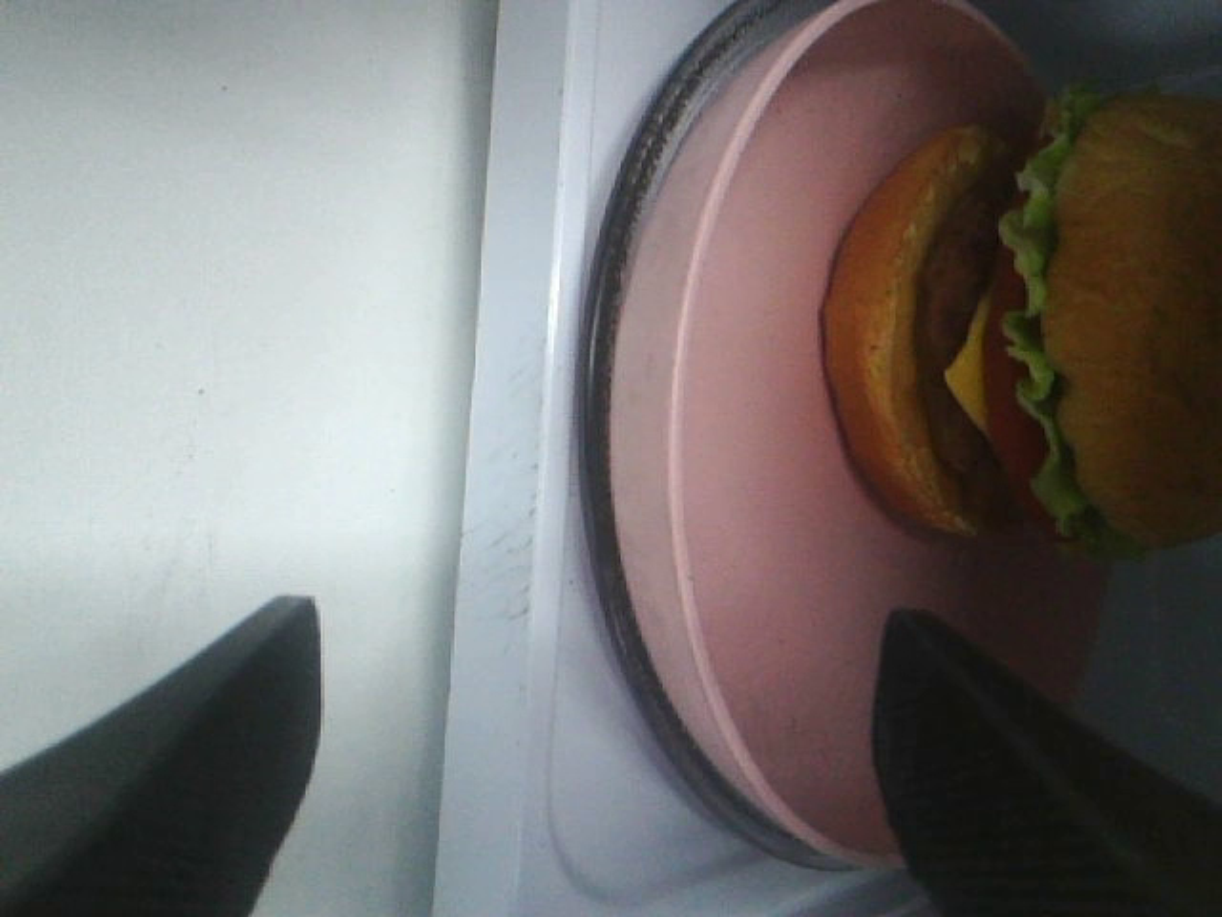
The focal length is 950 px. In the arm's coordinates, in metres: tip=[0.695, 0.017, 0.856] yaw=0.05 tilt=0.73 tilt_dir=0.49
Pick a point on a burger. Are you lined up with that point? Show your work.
Burger: at (1070, 316)
Going straight down, the gripper lands at: (280, 537)
Gap right in the image ≈ 0.121 m
Gap up in the image ≈ 0.047 m
Image right, in the arm's axes = (cos(yaw), sin(yaw)) = (cos(0.05), sin(0.05)) = (0.999, 0.050)
Image up, in the arm's axes = (-sin(yaw), cos(yaw)) = (-0.050, 0.999)
Move = gap right × image right + gap up × image up = 0.121 × (0.999, 0.050) + 0.047 × (-0.050, 0.999) = (0.119, 0.053) m
New position = tip + move = (0.695, 0.017) + (0.119, 0.053) = (0.814, 0.070) m
Length of the move = √(0.119² + 0.053²) = 0.130 m
Lined up (within 0.02 m)? 0.130 ≥ 0.02, so no
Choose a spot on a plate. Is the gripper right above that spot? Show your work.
Plate: at (764, 497)
Going straight down, the gripper lands at: (280, 537)
Gap right in the image ≈ 0.102 m
Gap up in the image ≈ 0.004 m
Image right, in the arm's axes = (cos(yaw), sin(yaw)) = (cos(0.05), sin(0.05)) = (0.999, 0.050)
Image up, in the arm's axes = (-sin(yaw), cos(yaw)) = (-0.050, 0.999)
Move = gap right × image right + gap up × image up = 0.102 × (0.999, 0.050) + 0.004 × (-0.050, 0.999) = (0.102, 0.009) m
New position = tip + move = (0.695, 0.017) + (0.102, 0.009) = (0.797, 0.026) m
Length of the move = √(0.102² + 0.009²) = 0.102 m
Lined up (within 0.02 m)? 0.102 ≥ 0.02, so no
